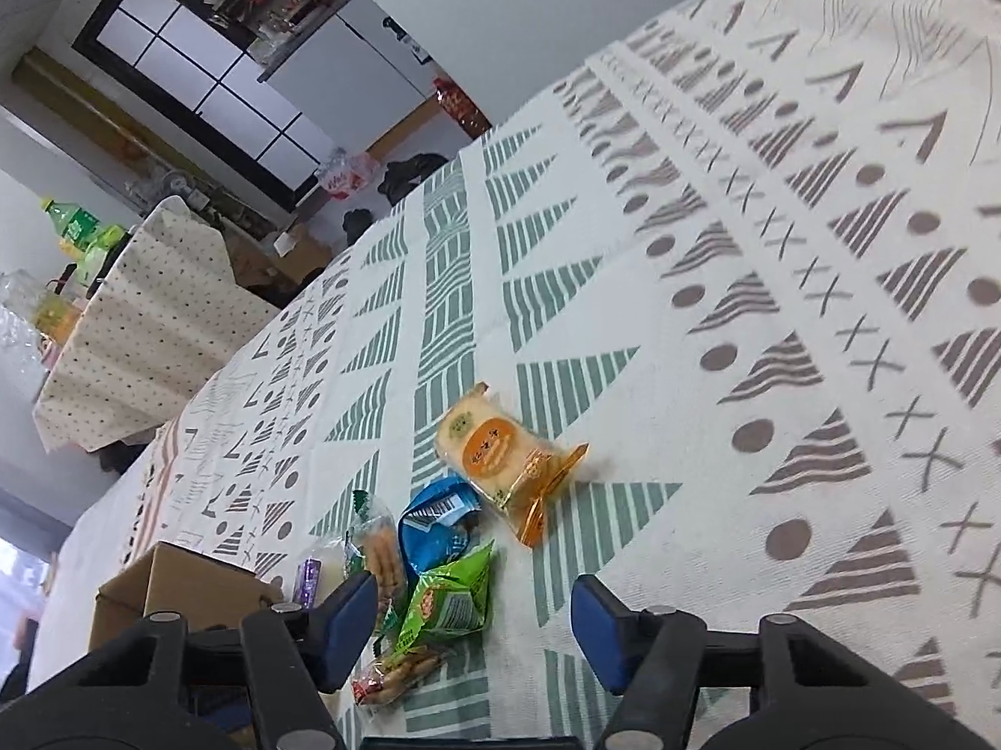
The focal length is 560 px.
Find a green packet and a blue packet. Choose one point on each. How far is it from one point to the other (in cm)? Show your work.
Green packet: pixel (449, 602), depth ~ 22.4 cm
Blue packet: pixel (437, 522), depth ~ 26.1 cm
Difference across the image ~ 3.0 cm
Depth difference = 26.1 - 22.4 = 3.7 cm
Distance = sqrt(difference across the image**2 + depth difference**2) = sqrt(3.0**2 + 3.7**2) = 4.8 cm
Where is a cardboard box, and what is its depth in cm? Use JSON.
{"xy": [171, 578], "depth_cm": 28.5}
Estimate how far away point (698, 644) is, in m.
0.08
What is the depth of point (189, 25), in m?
2.13
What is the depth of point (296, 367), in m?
0.59
